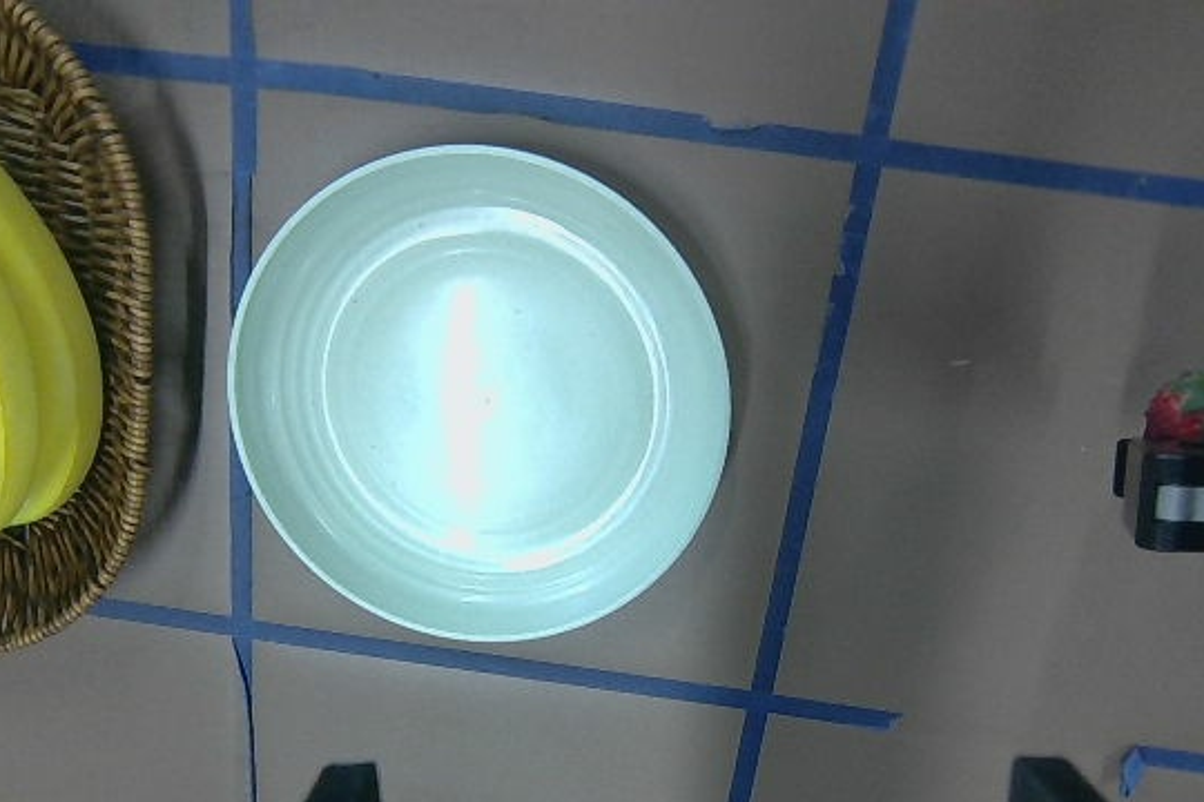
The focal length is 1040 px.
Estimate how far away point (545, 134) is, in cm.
39.0
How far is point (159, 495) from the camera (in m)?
0.454
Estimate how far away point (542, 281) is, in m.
0.402
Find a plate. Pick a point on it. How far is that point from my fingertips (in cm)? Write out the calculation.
Where the fingertips would meet: pixel (692, 784), depth ≈ 15.9 cm
Plate: pixel (478, 373), depth ≈ 41.7 cm
Forward = object depth − fingertip depth = 41.7 − 15.9 = 25.8 cm
Right of the fingertips ≈ -6.7 cm
Down from the fingertips ≈ -10.2 cm
Total distance = √(forward² + right² + down²) = √(25.8² + (-6.7)² + (-10.2)²) = 28.5 cm
